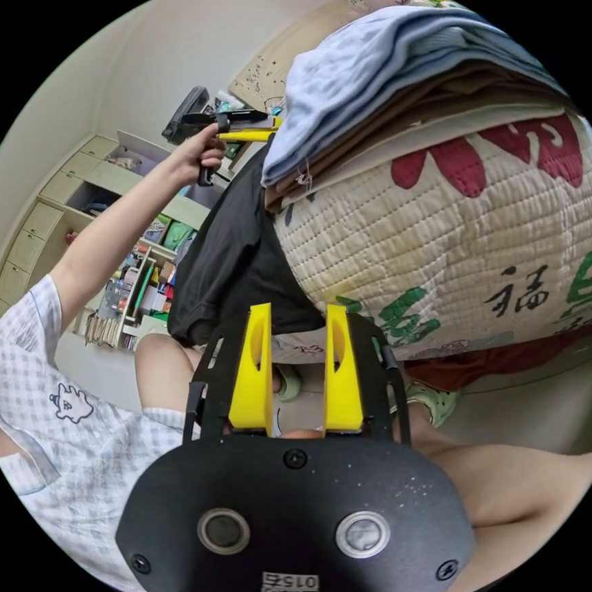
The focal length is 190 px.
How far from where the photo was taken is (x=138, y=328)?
64.80 inches

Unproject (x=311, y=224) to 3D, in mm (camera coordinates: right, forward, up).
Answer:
(14, 168, 64)

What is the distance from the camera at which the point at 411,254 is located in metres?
0.125

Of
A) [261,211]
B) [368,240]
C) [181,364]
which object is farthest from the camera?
[181,364]

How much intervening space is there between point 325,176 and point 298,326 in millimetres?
164

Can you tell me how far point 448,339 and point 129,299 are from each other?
242.7 cm

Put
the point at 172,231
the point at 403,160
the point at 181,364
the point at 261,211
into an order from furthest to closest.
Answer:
the point at 172,231 > the point at 181,364 > the point at 261,211 > the point at 403,160

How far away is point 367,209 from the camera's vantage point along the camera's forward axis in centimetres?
13.3

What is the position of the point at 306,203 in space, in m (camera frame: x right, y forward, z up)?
(0.009, 0.166, 0.085)

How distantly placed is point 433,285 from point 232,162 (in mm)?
2259

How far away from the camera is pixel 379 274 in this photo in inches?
5.99

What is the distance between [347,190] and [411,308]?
0.113 metres

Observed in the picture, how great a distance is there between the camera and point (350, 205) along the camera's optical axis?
13.9 centimetres

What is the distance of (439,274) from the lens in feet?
0.407

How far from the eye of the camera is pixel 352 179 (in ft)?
0.428

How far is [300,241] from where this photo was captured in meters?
0.179

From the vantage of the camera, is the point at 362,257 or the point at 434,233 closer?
the point at 434,233

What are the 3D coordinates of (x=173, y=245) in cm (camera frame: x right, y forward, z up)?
(-156.3, 212.7, 66.8)

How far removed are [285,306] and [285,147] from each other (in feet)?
0.532

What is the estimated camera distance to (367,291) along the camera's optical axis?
0.169 m

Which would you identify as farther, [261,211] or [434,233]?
[261,211]

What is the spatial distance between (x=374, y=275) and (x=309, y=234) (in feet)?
0.223

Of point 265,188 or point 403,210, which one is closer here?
point 403,210
